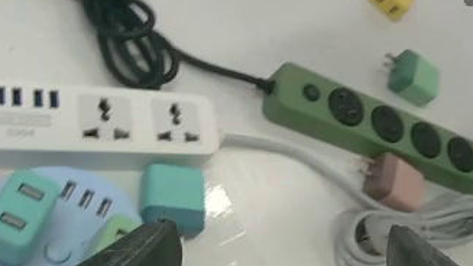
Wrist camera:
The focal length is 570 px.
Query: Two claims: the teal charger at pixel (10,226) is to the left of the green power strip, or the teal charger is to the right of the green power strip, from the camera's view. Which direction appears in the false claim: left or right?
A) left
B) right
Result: B
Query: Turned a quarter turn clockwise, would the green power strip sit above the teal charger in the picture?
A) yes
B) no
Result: B
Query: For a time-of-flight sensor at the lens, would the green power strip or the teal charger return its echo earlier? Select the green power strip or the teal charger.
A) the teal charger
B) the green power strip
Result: A
